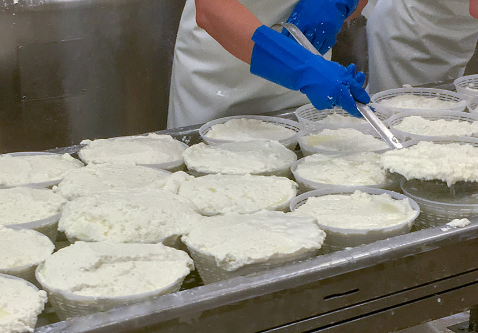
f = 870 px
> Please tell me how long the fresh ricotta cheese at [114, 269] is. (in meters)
0.21
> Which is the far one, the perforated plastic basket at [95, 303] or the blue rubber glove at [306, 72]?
blue rubber glove
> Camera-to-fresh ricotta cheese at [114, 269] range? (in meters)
1.16
